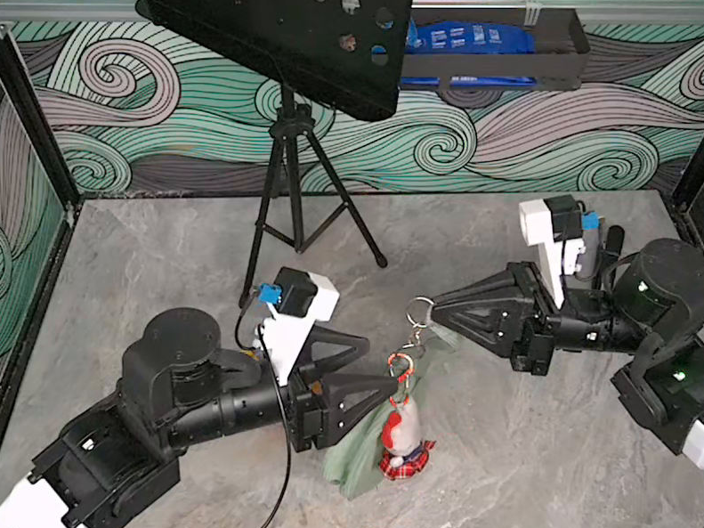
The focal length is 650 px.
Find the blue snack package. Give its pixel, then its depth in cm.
(441, 36), 93.8 cm
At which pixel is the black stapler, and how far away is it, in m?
(610, 249), 1.103 m
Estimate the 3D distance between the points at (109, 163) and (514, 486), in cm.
90.5
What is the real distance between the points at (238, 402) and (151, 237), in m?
0.716
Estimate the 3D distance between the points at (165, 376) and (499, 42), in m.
0.699
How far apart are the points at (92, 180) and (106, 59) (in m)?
0.279
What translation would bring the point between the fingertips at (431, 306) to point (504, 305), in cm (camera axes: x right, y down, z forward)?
6.1, -0.3, -2.7
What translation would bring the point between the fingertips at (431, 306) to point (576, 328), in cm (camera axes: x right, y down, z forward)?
12.1, 1.5, -3.6
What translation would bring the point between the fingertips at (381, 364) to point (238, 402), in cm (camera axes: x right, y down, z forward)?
-12.1, 1.8, -7.2
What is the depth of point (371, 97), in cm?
74.1
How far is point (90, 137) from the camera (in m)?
1.177
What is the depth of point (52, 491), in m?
0.463
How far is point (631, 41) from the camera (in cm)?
102.5
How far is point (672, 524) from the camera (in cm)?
84.5
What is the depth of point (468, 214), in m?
1.216
